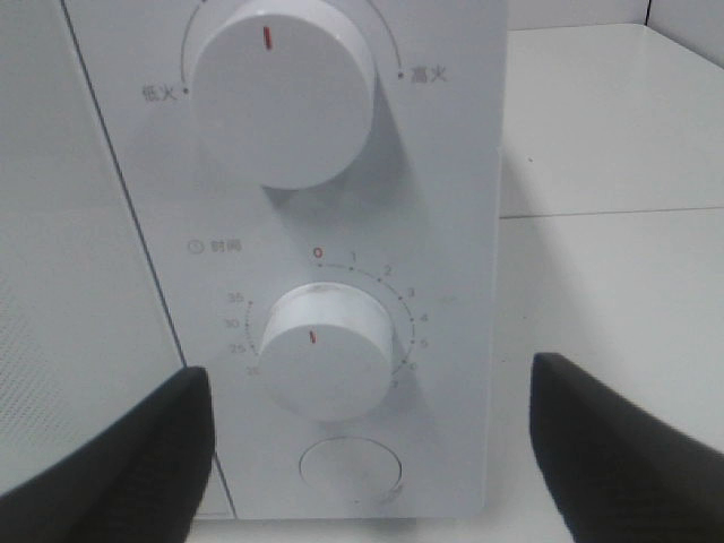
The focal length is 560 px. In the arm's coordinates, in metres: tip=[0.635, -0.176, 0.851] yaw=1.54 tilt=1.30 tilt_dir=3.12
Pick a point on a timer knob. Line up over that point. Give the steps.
Timer knob: at (329, 354)
Where the gripper would land: below the picture
Offset right in the picture: about -0.008 m
Offset up in the picture: about 0.022 m
Picture right, in the arm's axes = (cos(yaw), sin(yaw)) = (cos(1.54), sin(1.54)) = (0.031, 1.000)
Picture up, in the arm's axes = (-sin(yaw), cos(yaw)) = (-1.000, 0.031)
Move = offset right * picture right + offset up * picture up = -0.008 * (0.031, 1.000) + 0.022 * (-1.000, 0.031) = (-0.022, -0.007) m
Goal = tip + move = (0.635, -0.176) + (-0.022, -0.007) = (0.613, -0.183) m
Length of the move = sqrt((-0.022)^2 + (-0.007)^2) = 0.023 m
Lined up already (within 0.02 m)? 0.023 >= 0.02, so no
